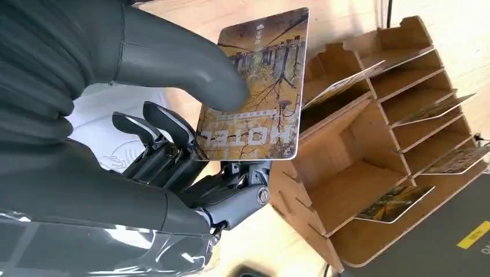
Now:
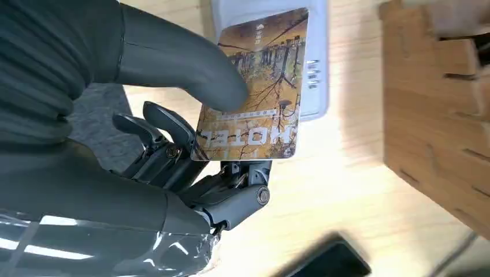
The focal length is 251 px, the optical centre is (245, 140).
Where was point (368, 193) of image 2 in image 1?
[261, 224]
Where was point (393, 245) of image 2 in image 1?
[295, 256]
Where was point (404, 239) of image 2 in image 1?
[302, 248]
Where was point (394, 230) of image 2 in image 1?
[292, 244]
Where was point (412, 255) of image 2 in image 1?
[312, 257]
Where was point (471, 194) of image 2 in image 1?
[315, 231]
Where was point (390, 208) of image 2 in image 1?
[283, 229]
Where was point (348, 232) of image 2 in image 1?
[254, 261]
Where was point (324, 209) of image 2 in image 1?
[227, 251]
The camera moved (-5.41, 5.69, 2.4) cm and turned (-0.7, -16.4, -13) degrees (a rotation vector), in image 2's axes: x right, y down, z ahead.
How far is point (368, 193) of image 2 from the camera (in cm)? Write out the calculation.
In image 1: (261, 224)
Lens distortion: small
With the camera's turn undone = (261, 224) rotated by (0.7, 16.4, 13) degrees = (315, 235)
Shift in x = 315 − 368 = -53 px
Pixels from centre = 315 − 245 = 70 px
Depth = (focal length × move right − pixels from centre × move ahead) / shift = (251 × (-5.41) − 70 × 2.4) / (-53) = (-1357.91 − 168) / (-53) = -1525.91 / (-53) = 28.8 cm
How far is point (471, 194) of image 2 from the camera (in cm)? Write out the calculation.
In image 1: (315, 231)
Lens distortion: small
With the camera's turn undone = (315, 231) rotated by (0.7, 16.4, 13) degrees = (374, 262)
Shift in x = 374 − 471 = -97 px
Pixels from centre = 374 − 245 = 129 px
Depth = (focal length × move right − pixels from centre × move ahead) / shift = (251 × (-5.41) − 129 × 2.4) / (-97) = (-1357.91 − 309.6) / (-97) = -1667.51 / (-97) = 17.2 cm
